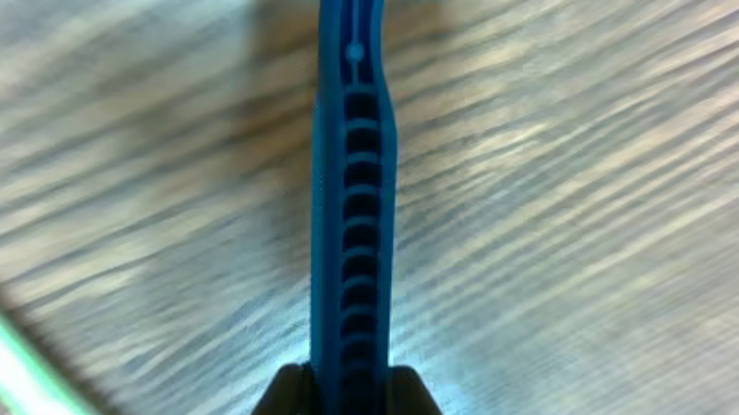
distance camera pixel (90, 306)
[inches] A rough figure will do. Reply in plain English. The camera's distance to pixel (90, 306) comes out to 5 inches.
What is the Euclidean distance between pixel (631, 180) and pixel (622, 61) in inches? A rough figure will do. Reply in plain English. A straight line from pixel (631, 180) to pixel (622, 61) would be 1 inch long.
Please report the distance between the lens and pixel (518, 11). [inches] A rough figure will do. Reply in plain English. The range from the camera to pixel (518, 11) is 5 inches.
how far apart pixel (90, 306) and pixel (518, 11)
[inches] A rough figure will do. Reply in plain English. distance from pixel (90, 306) to pixel (518, 11) is roughly 5 inches
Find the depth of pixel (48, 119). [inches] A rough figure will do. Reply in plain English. The depth of pixel (48, 119) is 5 inches.
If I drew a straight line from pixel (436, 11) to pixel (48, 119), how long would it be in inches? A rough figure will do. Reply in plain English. Measured in 3D, the distance from pixel (436, 11) to pixel (48, 119) is 3 inches.
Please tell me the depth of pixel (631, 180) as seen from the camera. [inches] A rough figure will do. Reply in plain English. The depth of pixel (631, 180) is 6 inches.
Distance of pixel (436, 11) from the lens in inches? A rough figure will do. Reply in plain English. The photo places pixel (436, 11) at a depth of 5 inches.
